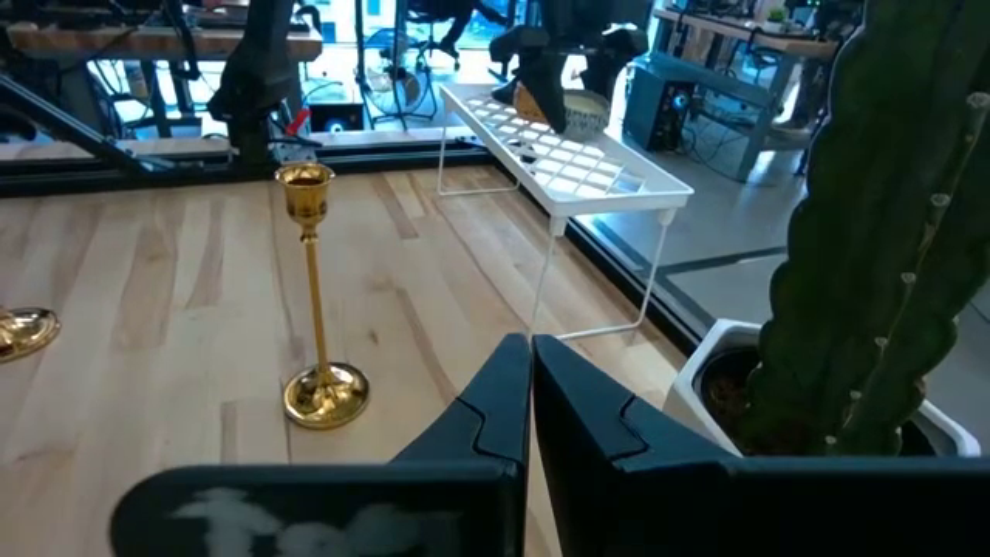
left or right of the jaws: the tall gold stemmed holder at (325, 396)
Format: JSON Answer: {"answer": "left"}
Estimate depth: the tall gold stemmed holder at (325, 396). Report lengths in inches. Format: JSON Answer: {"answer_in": 15.1}
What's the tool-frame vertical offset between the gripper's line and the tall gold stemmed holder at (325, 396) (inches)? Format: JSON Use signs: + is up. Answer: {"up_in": -6.6}
